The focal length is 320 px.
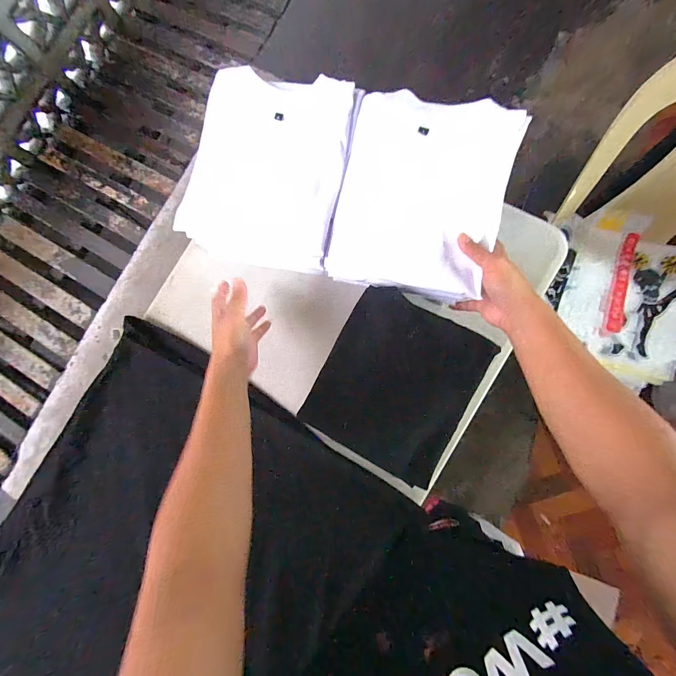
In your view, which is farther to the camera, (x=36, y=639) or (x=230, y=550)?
(x=36, y=639)

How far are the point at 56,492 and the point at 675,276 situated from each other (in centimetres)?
146.5

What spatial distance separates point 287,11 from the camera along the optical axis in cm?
165.0

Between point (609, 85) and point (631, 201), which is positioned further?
point (609, 85)

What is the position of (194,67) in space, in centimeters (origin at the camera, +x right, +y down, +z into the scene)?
(-79.7, -150.2, 179.0)

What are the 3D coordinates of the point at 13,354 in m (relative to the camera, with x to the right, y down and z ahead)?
(-1.650, 0.082, 1.640)

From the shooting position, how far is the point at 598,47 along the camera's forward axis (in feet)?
4.457

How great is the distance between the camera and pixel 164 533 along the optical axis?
1.000 ft

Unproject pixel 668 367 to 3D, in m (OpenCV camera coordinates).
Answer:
(0.779, 0.069, 0.760)

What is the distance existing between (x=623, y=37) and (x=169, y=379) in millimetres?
2145

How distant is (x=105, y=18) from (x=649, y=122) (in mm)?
2503

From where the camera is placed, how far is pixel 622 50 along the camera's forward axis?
1.370 m

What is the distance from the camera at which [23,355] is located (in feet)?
5.350

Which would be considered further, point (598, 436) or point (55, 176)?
point (55, 176)

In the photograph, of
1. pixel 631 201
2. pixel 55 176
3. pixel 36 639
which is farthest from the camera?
pixel 55 176

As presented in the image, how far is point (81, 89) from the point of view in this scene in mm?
1777

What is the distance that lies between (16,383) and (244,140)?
1.923 m

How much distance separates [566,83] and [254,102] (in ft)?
5.394

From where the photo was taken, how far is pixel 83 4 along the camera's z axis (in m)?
1.621

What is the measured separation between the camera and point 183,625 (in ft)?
0.865

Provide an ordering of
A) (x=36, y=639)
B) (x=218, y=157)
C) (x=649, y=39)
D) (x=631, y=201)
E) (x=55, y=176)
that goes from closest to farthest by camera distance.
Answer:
(x=218, y=157)
(x=36, y=639)
(x=631, y=201)
(x=649, y=39)
(x=55, y=176)

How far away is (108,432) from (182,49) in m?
2.127

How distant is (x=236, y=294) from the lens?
420mm
